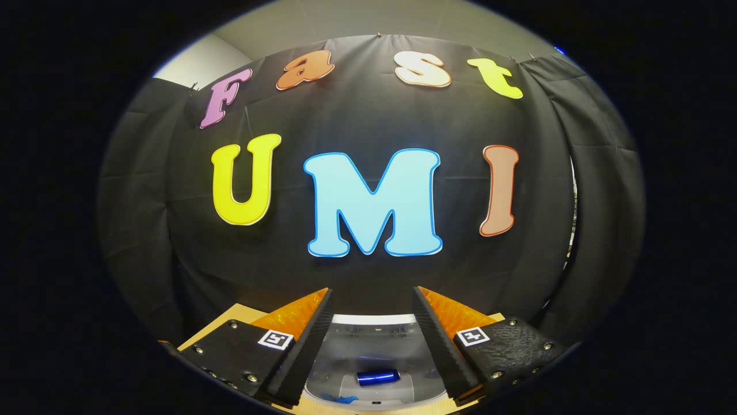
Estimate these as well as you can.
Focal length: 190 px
Query: How far away does the point at (450, 211) sit from the point where this was shot (centimetres)? Answer in JSON.
Result: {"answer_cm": 43.2}
Query: Can you tell how far the point at (407, 212) is from the camera (centimetres)? Answer in JSON.
Result: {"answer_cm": 42.1}
Query: How far do you reckon the point at (471, 218) is from the point at (479, 249) (centimetres)? Answer in JSON.
Result: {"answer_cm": 11.9}
Query: Find the depth of the point at (339, 286). (Unit: centimetres) Answer in JSON.
Result: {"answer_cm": 48.3}
